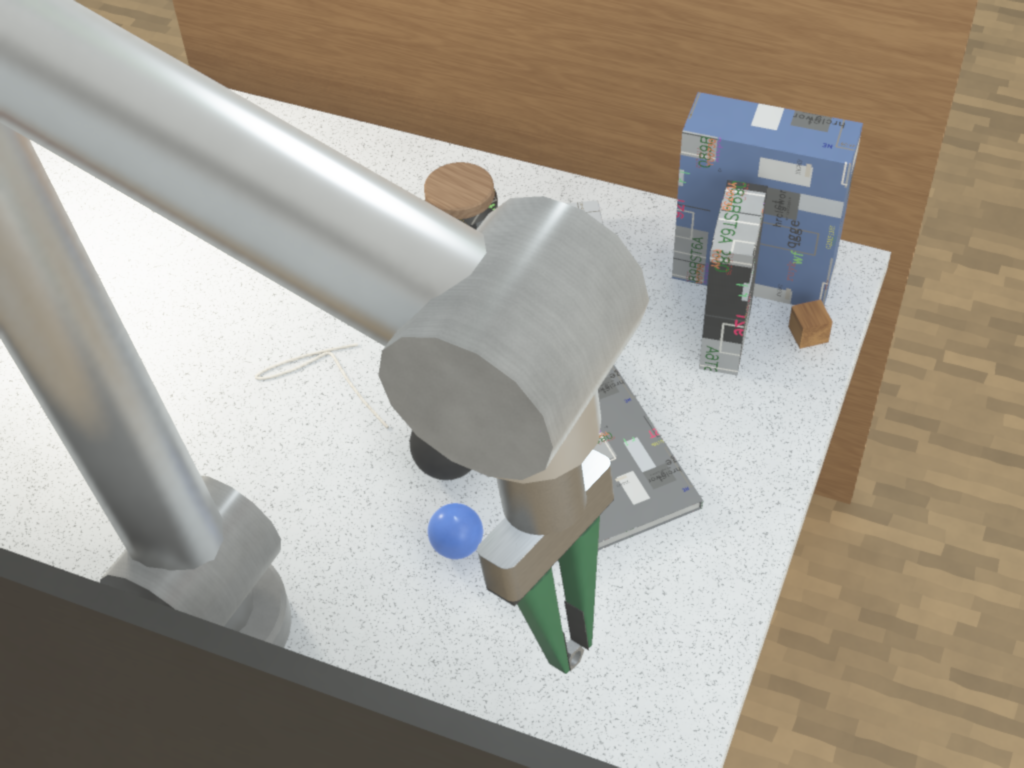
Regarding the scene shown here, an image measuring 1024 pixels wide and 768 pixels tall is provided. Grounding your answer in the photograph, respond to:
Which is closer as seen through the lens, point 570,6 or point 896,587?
point 570,6

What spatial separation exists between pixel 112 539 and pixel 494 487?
1.124ft

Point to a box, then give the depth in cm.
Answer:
(732, 276), 130.3 cm

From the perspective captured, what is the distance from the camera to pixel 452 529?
1250 millimetres

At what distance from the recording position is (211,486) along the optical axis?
3.808 feet

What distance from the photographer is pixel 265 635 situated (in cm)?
120.3

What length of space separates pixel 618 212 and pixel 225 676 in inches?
29.20

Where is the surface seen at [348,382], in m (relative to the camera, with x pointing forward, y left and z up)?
(1.412, 0.157, 0.001)

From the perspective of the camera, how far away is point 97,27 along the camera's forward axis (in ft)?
2.453

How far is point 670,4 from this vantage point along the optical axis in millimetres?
1736

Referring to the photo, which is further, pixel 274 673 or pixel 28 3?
pixel 274 673

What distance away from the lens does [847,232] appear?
1.895 metres

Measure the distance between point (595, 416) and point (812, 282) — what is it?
71.0 cm

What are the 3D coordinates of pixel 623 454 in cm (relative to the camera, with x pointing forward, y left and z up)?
(133.4, -10.1, -6.4)

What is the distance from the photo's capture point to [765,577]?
4.141 feet

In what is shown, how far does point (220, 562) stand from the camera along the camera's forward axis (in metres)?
1.134

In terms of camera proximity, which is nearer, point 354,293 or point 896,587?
point 354,293

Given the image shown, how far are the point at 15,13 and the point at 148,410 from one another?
35.0cm

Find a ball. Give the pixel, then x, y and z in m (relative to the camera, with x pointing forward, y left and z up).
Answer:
[455,531], at (1.250, 0.048, -0.125)
